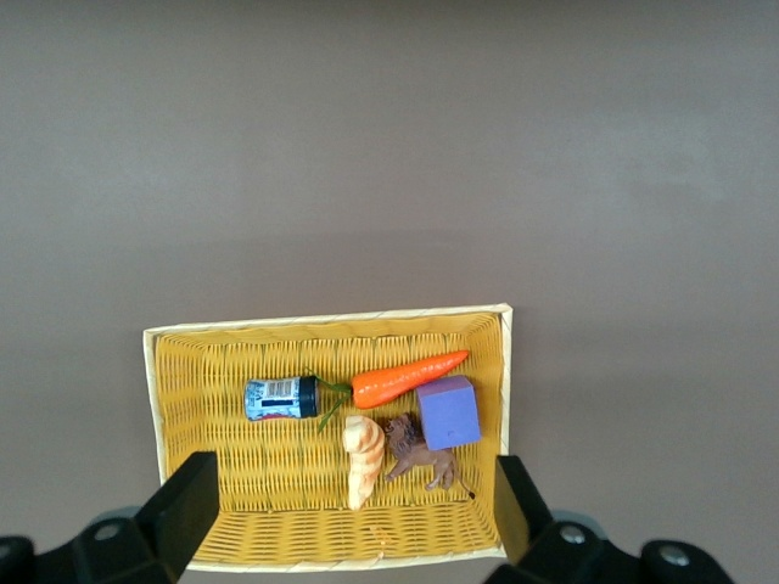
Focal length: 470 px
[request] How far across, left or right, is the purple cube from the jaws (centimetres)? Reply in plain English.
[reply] Something like 7.4 centimetres to the right.
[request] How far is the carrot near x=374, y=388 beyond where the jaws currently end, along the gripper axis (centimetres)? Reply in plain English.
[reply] That'd be 36.2 centimetres.
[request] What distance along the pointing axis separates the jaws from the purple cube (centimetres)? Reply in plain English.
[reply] About 33.9 centimetres, forward only.
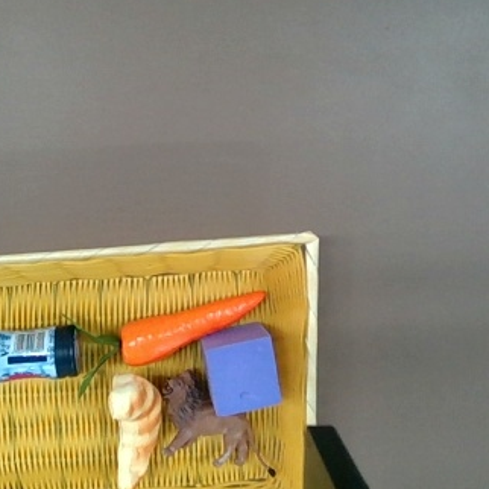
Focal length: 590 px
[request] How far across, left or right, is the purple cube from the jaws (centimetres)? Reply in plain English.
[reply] Something like 6.8 centimetres to the right.
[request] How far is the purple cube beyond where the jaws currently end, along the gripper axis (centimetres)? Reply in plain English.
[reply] That'd be 34.0 centimetres.
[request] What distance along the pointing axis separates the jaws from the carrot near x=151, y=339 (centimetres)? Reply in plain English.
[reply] About 36.3 centimetres, forward only.
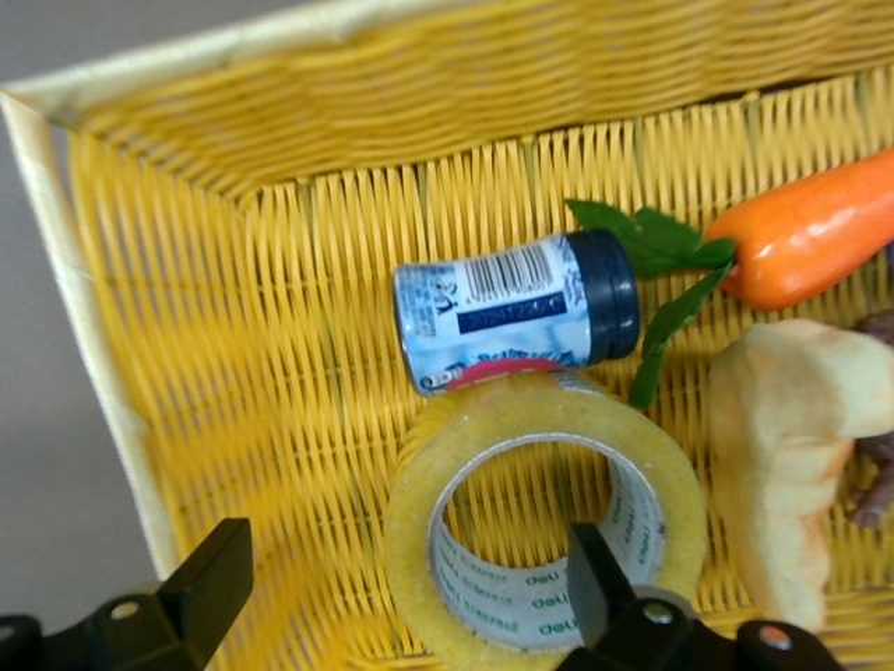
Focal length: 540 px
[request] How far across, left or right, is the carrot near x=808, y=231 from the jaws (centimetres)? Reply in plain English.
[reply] Something like 13.2 centimetres to the right.
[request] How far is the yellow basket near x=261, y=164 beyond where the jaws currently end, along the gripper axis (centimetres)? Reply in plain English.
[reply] That'd be 4.4 centimetres.
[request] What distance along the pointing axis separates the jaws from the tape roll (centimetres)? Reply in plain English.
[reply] About 3.0 centimetres, forward only.
